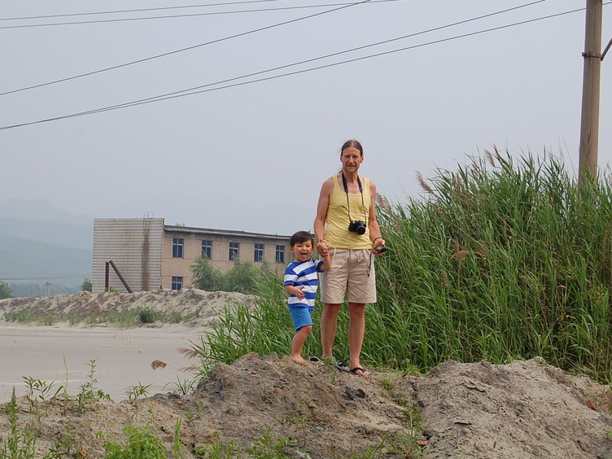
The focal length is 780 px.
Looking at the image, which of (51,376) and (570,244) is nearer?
(570,244)

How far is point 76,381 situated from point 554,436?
706 centimetres

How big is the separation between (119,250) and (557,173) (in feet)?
127

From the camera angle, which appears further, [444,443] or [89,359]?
[89,359]

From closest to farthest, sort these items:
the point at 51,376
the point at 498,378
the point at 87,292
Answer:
the point at 498,378 < the point at 51,376 < the point at 87,292

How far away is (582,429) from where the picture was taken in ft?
17.8

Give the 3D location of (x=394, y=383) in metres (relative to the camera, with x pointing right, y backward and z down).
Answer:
(0.70, -6.20, 1.23)

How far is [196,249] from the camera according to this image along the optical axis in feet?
155

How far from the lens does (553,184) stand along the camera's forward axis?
869 centimetres

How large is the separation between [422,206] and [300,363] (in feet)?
11.4

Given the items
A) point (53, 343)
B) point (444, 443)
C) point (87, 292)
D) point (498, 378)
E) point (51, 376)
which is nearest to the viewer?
point (444, 443)

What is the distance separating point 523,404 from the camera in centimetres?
554

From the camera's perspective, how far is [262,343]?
8362 millimetres

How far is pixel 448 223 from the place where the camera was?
8.69 metres

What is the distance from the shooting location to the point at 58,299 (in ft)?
111

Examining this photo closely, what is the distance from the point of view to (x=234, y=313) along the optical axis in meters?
9.54

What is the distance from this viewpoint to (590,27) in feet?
30.5

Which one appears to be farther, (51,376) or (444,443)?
(51,376)

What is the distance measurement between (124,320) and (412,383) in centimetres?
2321

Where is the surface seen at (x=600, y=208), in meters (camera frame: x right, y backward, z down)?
(3.08, -8.19, -0.22)

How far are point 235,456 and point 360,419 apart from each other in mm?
1110

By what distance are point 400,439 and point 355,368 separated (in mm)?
1753

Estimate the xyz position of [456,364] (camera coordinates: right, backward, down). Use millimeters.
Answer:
(1235, -6392, 1103)
